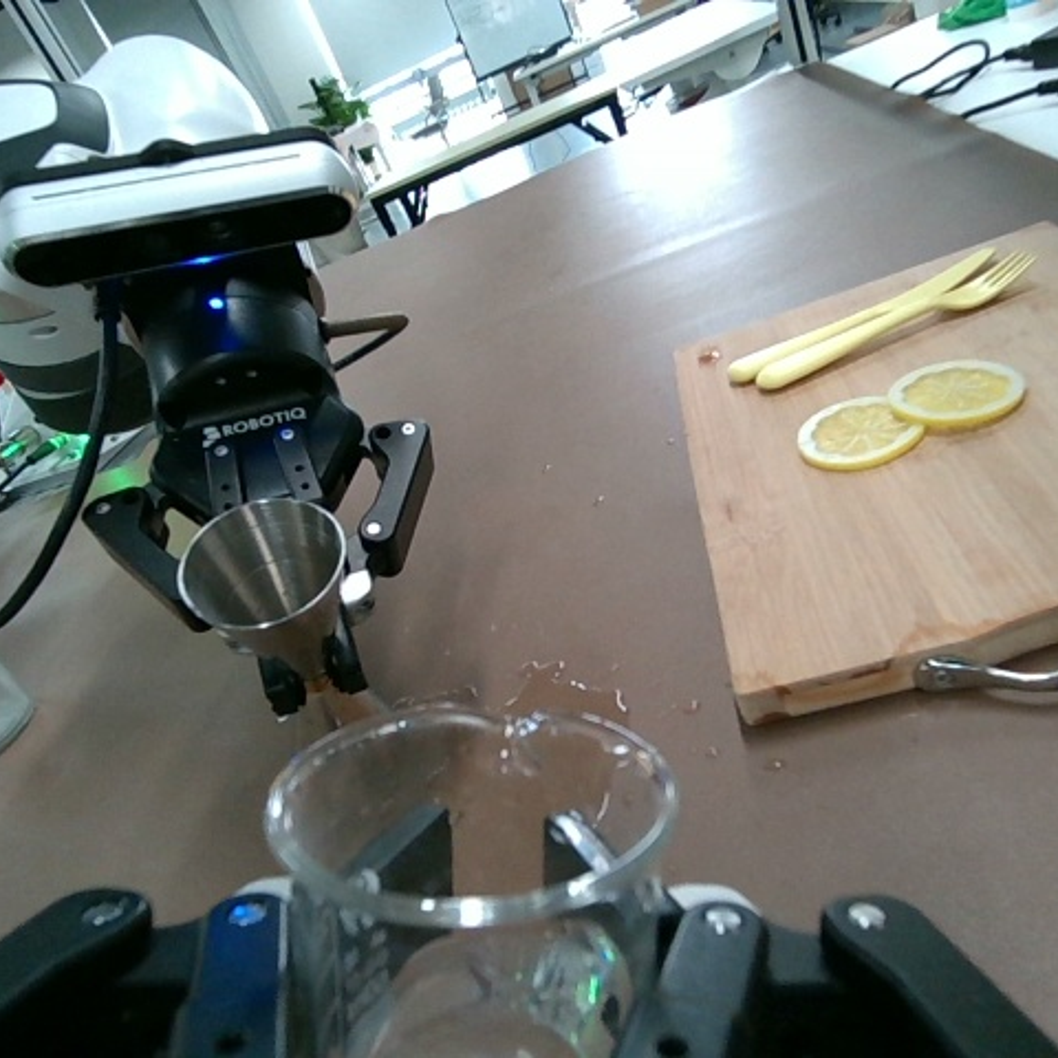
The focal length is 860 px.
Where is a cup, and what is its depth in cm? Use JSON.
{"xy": [470, 854], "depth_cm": 16.1}
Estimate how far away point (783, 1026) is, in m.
0.10
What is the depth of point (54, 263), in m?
0.30
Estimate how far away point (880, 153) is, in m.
0.83
